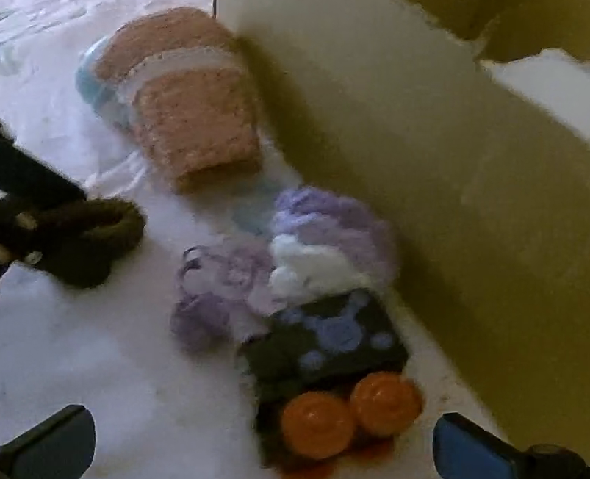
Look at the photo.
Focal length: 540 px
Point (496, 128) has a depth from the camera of 13.3 centimetres.
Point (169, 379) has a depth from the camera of 17.5 centimetres.
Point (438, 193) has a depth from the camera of 16.3 centimetres.
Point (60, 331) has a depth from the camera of 18.2 centimetres.
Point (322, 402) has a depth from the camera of 14.4 centimetres.
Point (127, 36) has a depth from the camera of 21.3 centimetres.
